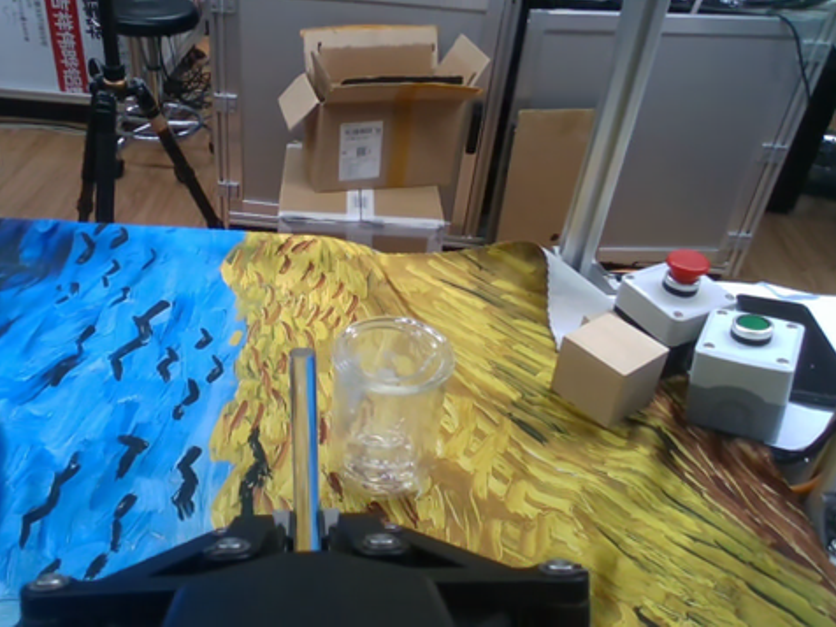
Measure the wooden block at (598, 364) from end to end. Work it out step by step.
Actual size: about 8.9 cm
Opposite edges: (562, 341), (652, 397)
Size in the image = sqrt((652 - 562)^2 + (397 - 341)^2) = 106 px
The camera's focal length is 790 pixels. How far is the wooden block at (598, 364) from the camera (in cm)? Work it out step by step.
Depth = focal length * actual size / size in the image = 790 * 8.9 / 106 = 66.3 cm
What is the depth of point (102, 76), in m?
1.328
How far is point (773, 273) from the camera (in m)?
2.382
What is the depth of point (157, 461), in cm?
59.4
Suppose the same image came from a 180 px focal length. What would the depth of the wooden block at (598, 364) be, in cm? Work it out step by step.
Depth = focal length * actual size / size in the image = 180 * 8.9 / 106 = 15.1 cm
